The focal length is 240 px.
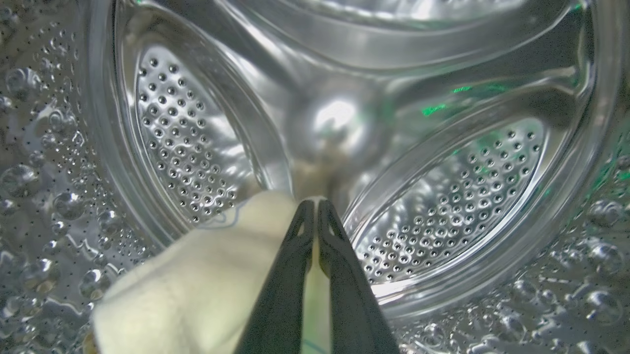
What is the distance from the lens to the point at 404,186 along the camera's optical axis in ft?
0.84

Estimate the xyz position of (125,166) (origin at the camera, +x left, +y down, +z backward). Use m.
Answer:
(0.206, -0.004, -0.256)

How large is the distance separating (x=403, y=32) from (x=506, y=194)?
199 millimetres

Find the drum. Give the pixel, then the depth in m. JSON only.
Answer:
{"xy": [187, 148], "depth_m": 0.269}

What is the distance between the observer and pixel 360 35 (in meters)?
0.21

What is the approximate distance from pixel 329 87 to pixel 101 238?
0.26 meters

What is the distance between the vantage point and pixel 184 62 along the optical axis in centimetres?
23.4

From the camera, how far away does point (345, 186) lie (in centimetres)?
25.9

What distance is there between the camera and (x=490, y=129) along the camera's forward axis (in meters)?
0.23

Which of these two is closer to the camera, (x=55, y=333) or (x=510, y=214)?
(x=55, y=333)

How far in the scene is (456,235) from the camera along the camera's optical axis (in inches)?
10.66

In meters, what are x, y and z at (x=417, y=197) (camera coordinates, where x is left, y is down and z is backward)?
(-0.110, 0.029, -0.260)

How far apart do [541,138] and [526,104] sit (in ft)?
0.13

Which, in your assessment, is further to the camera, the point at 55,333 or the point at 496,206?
the point at 496,206

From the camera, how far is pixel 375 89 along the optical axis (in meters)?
0.23

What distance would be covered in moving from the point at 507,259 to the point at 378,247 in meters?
0.14

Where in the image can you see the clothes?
(207, 276)

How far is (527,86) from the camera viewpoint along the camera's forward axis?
0.21m
